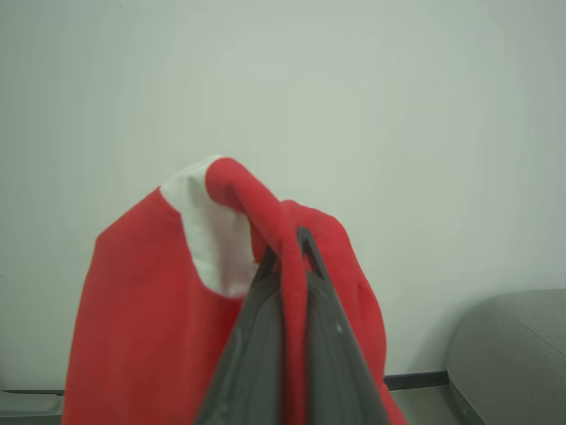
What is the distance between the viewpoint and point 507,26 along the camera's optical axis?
50.0cm

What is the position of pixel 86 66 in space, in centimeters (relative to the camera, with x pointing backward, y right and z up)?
(-45.3, -30.7, 22.9)

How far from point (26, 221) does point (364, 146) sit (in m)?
0.624

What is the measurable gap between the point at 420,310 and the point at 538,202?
0.365 m

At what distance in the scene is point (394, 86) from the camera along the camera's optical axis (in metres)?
0.515

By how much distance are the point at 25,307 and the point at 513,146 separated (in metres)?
1.026

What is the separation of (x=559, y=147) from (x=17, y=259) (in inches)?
43.72

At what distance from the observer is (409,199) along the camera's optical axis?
586 mm

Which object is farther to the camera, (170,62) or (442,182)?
(442,182)

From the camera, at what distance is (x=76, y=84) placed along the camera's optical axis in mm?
458

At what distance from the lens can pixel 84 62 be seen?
0.451 m

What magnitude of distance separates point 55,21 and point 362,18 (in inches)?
18.72

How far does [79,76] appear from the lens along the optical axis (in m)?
0.455

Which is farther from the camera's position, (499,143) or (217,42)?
(499,143)

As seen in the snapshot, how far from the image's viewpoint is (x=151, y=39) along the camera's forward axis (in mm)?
455

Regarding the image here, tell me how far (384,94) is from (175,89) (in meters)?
0.360

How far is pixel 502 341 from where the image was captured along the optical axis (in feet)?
1.752

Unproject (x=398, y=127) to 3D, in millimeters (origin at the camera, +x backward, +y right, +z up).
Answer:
(-539, 217, 159)

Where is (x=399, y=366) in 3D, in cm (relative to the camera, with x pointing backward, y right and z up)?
(-70.7, 30.0, -39.6)

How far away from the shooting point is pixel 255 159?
527mm
